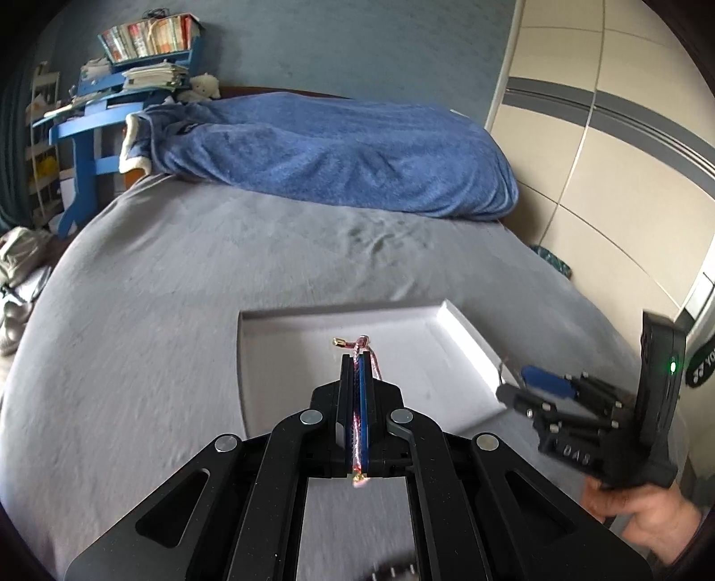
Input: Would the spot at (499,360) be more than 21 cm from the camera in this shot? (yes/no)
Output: Yes.
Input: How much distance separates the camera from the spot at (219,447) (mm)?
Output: The spot at (219,447) sits about 61 mm away.
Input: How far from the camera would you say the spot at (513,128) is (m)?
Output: It's roughly 1.379 m from the lens.
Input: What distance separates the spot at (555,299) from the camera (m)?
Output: Roughly 0.577 m.
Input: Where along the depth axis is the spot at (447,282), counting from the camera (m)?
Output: Its depth is about 0.517 m.
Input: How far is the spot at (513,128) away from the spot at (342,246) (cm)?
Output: The distance is about 171.2 cm.
